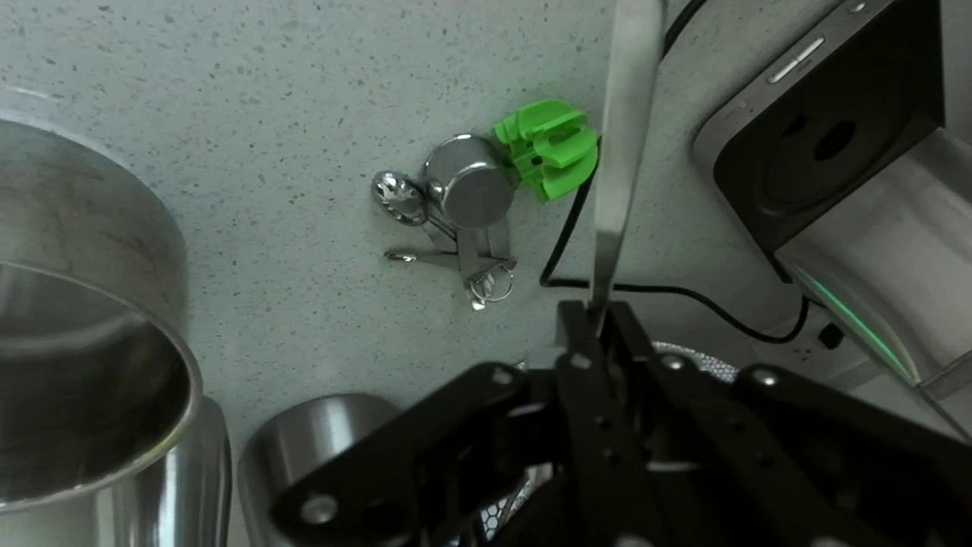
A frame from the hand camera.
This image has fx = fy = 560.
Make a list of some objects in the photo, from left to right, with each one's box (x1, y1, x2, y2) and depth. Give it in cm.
large stainless steel pot: [0, 122, 201, 511]; 30.0 cm
stainless steel canister: [238, 394, 398, 547]; 45.5 cm
metal measuring spoon: [373, 170, 456, 250]; 34.6 cm
metal measuring spoon: [384, 251, 516, 271]; 40.8 cm
green plastic clip: [494, 99, 598, 202]; 32.2 cm

